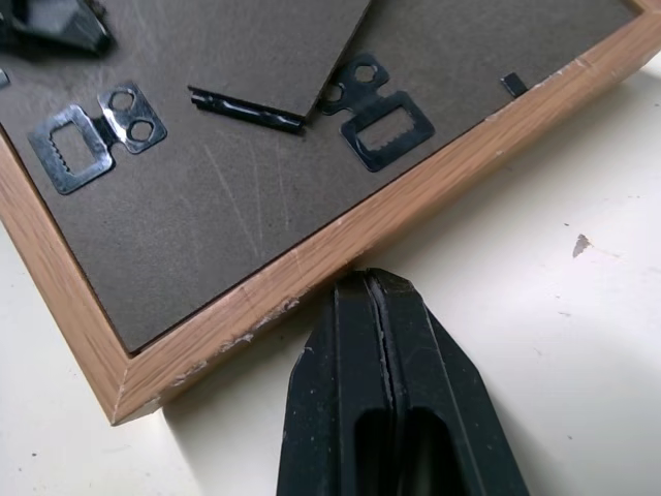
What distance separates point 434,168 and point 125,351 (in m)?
0.079

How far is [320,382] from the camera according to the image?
0.064 metres

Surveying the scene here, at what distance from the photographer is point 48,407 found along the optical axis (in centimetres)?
9.6

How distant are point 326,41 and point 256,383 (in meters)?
0.086

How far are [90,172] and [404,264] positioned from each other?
8.2 cm

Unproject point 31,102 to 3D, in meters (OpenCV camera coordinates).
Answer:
(-0.076, -0.037, 0.104)

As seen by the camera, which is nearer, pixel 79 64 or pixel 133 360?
pixel 133 360

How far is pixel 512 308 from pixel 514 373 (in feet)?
0.050

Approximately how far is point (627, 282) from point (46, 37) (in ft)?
0.535

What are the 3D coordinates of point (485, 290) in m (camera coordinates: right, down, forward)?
(0.039, 0.011, 0.100)

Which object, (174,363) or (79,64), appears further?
(79,64)

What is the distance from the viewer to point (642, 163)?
4.21 inches

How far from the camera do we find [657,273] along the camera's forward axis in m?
0.099

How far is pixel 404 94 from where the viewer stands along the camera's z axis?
0.101 metres

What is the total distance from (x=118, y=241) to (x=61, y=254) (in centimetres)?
1.3

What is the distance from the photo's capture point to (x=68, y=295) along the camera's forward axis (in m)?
0.087

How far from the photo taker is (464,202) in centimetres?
10.8

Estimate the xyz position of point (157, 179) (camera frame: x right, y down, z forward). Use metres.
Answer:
(-0.040, -0.016, 0.097)

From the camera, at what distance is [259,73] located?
102mm

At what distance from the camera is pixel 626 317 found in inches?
3.79
